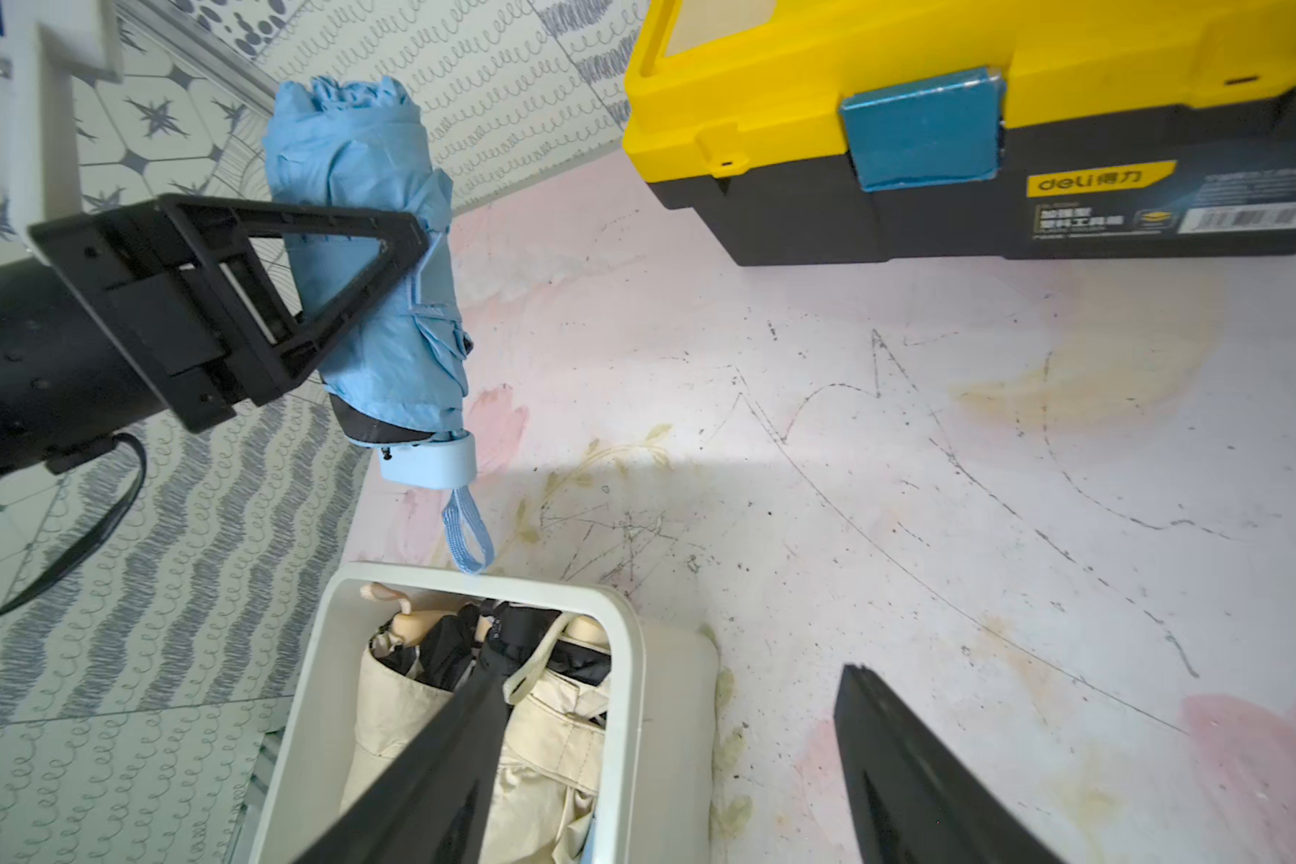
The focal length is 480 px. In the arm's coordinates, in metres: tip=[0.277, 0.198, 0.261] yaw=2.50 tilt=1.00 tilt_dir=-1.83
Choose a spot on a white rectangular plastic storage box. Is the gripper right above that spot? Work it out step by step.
White rectangular plastic storage box: at (659, 742)
Where the gripper would land: (880, 676)
Gap right in the picture ≈ -0.096 m
Gap up in the picture ≈ -0.029 m
Picture right, in the arm's axes = (cos(yaw), sin(yaw)) = (cos(2.50), sin(2.50)) = (-0.801, 0.598)
Picture up, in the arm's axes = (-sin(yaw), cos(yaw)) = (-0.598, -0.801)
Move = gap right * picture right + gap up * picture up = -0.096 * (-0.801, 0.598) + (-0.029) * (-0.598, -0.801) = (0.094, -0.034) m
Goal = tip + move = (0.277, 0.198) + (0.094, -0.034) = (0.371, 0.164) m
Length of the move = sqrt(0.094^2 + (-0.034)^2) = 0.100 m
Lined up (within 0.02 m)? 0.100 >= 0.02, so no
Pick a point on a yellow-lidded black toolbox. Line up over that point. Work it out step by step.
Yellow-lidded black toolbox: at (851, 130)
Where the gripper would land: (880, 676)
Gap right in the picture ≈ 0.050 m, after correcting for the viewing angle (in raw pixels, the point is left of the landing spot)
Gap up in the picture ≈ 0.230 m
Picture right, in the arm's axes = (cos(yaw), sin(yaw)) = (cos(2.50), sin(2.50)) = (-0.801, 0.598)
Picture up, in the arm's axes = (-sin(yaw), cos(yaw)) = (-0.598, -0.801)
Move = gap right * picture right + gap up * picture up = 0.050 * (-0.801, 0.598) + 0.230 * (-0.598, -0.801) = (-0.178, -0.154) m
Goal = tip + move = (0.277, 0.198) + (-0.178, -0.154) = (0.099, 0.044) m
Length of the move = sqrt((-0.178)^2 + (-0.154)^2) = 0.235 m
Already lined up (within 0.02 m)? 0.235 >= 0.02, so no
